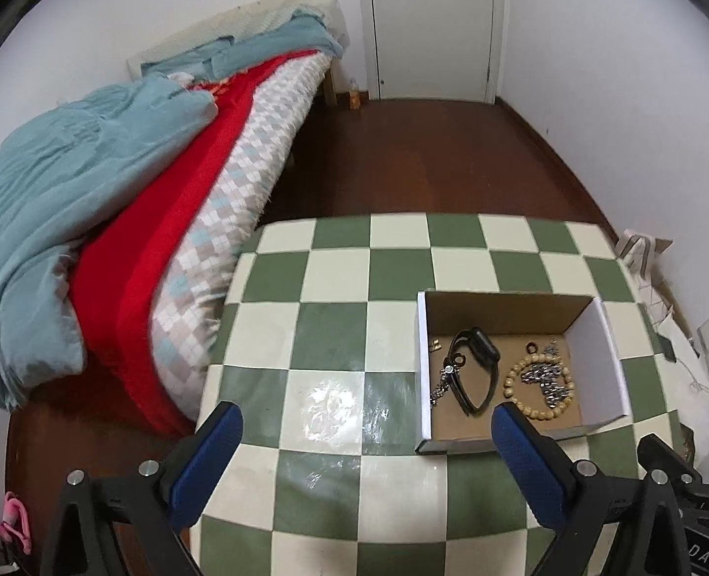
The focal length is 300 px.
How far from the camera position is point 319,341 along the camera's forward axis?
0.306 m

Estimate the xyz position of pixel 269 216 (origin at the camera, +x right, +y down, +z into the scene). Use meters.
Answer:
(-0.335, -0.287, 1.150)

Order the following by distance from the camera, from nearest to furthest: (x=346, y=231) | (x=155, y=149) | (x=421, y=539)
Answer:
(x=421, y=539)
(x=346, y=231)
(x=155, y=149)

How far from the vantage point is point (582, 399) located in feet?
0.731

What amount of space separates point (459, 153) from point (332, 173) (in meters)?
0.639

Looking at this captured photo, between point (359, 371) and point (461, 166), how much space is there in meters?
1.280

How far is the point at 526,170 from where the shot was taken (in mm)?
1251

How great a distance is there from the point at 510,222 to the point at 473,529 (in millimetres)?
384

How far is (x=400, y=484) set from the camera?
215 millimetres

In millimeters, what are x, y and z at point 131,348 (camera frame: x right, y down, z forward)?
(-278, 67, 295)

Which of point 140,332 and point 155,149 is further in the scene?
point 155,149

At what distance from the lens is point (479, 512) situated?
0.189m

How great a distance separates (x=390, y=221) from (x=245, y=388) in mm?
276

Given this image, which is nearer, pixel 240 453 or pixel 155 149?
pixel 240 453

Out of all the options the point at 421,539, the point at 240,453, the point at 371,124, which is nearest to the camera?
the point at 421,539

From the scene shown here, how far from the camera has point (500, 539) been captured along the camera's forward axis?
169 mm

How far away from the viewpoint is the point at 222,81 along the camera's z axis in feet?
3.846

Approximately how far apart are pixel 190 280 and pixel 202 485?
0.348 metres

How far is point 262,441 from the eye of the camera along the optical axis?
24.7 cm

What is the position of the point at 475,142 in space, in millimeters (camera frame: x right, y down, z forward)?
(641, -806, 1420)

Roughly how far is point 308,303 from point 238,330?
0.086 meters

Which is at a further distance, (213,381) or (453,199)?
(453,199)

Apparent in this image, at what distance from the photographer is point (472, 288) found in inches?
12.83
